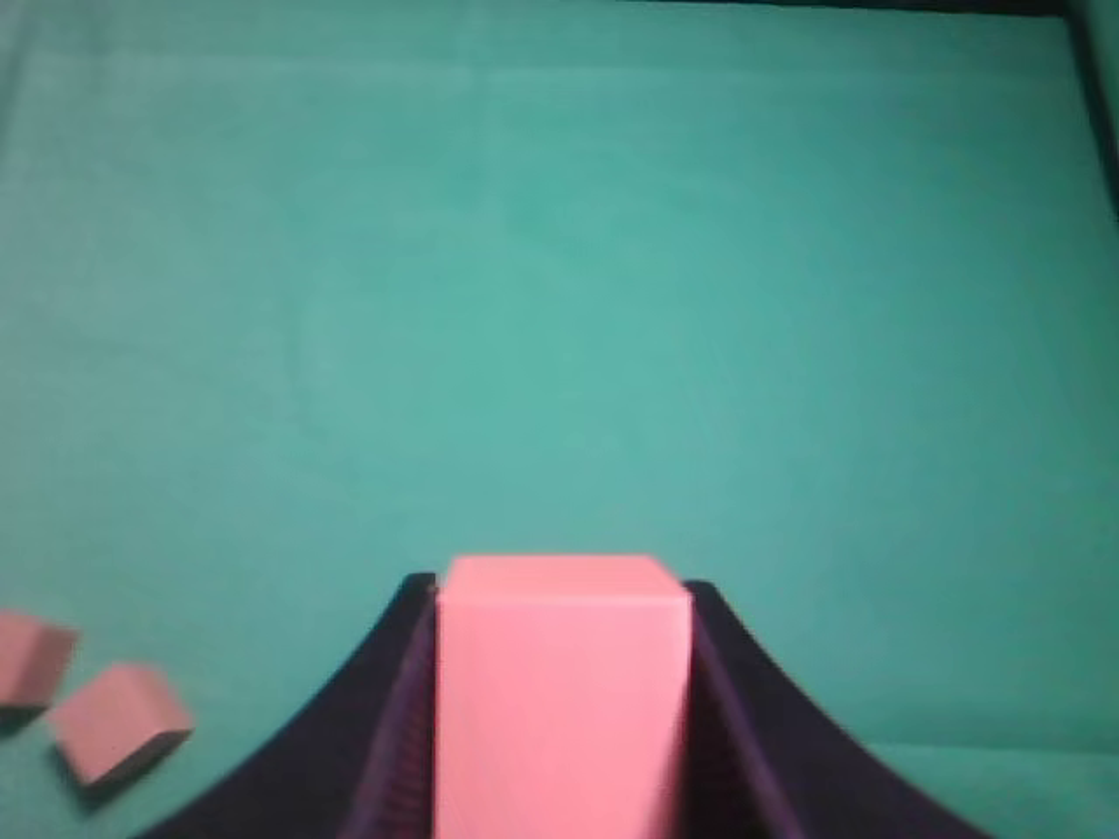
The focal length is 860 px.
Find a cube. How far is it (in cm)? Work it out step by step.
Location: (565, 651)
Edges: (437, 697), (686, 697)
Apparent span = 686 − 437 = 249 px
Actual span ≈ 2.8 cm
Depth = focal length × actual span ÷ apparent span = 860 × 2.8 ÷ 249 = 9.7 cm
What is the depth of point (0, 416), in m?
0.378
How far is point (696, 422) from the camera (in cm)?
37.4
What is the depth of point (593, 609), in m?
0.100
